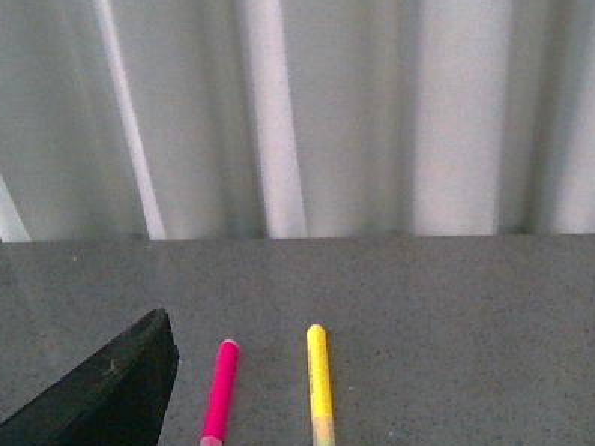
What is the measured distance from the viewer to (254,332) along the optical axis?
0.536 metres

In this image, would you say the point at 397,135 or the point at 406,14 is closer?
the point at 406,14

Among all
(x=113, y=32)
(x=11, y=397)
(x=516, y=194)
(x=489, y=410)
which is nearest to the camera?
(x=489, y=410)

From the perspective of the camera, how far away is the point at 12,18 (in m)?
0.573

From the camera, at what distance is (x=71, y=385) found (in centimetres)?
8.3

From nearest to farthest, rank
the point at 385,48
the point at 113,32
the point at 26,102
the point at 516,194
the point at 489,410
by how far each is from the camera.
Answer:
the point at 489,410 → the point at 113,32 → the point at 385,48 → the point at 26,102 → the point at 516,194

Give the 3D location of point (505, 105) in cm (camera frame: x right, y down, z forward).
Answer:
(20.1, -11.3, 55.7)

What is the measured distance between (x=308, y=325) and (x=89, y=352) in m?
0.188

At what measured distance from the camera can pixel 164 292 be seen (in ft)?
1.958

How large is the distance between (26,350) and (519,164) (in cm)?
51.5

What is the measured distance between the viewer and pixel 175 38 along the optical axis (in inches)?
22.40

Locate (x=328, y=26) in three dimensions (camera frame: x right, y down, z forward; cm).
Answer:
(2.8, -18.0, 54.0)

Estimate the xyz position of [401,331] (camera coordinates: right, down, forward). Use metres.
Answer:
(0.091, 0.094, 0.519)

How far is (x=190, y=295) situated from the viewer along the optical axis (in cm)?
59.1

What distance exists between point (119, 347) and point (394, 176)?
592mm

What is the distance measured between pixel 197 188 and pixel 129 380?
0.583 metres

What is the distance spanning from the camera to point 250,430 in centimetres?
44.6

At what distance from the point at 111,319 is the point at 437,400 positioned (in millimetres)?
302

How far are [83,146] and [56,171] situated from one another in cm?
3.9

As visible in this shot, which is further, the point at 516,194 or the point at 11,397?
the point at 516,194

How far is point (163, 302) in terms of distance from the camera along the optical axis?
0.583m

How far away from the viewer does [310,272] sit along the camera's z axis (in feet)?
1.986

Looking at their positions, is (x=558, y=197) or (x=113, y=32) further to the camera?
(x=558, y=197)
